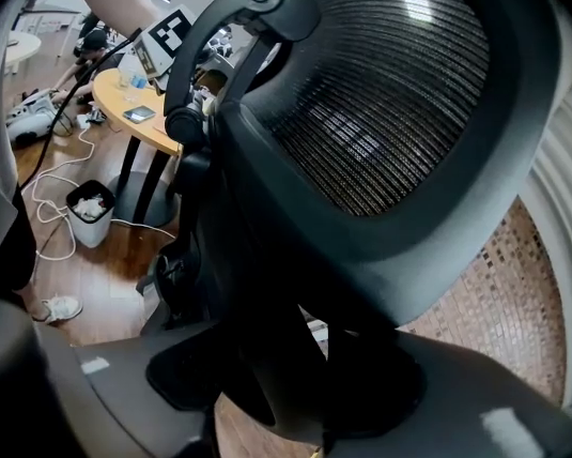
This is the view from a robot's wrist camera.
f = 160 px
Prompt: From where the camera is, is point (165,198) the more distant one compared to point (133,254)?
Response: yes

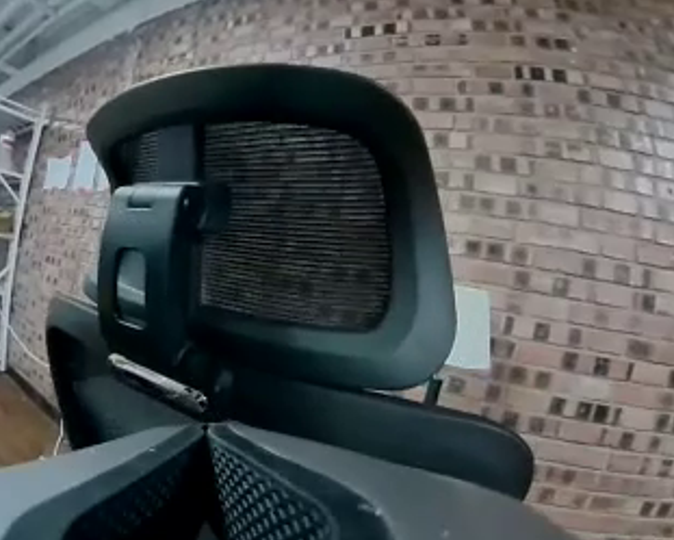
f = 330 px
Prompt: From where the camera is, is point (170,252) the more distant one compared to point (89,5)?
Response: no

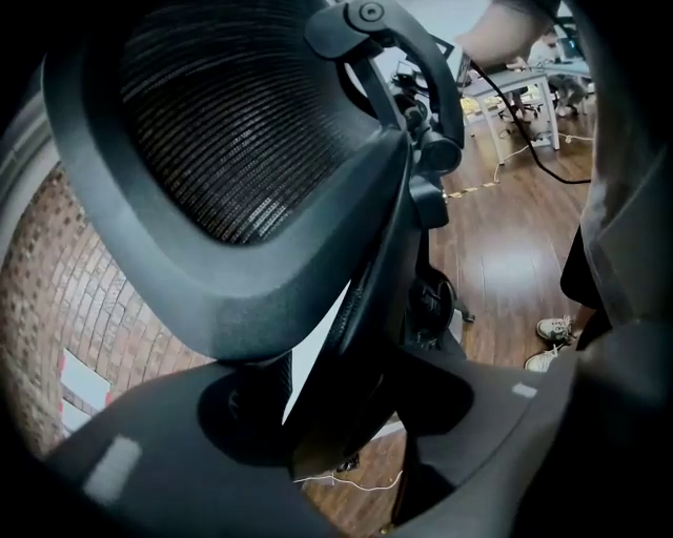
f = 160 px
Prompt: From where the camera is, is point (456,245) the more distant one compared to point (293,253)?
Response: yes

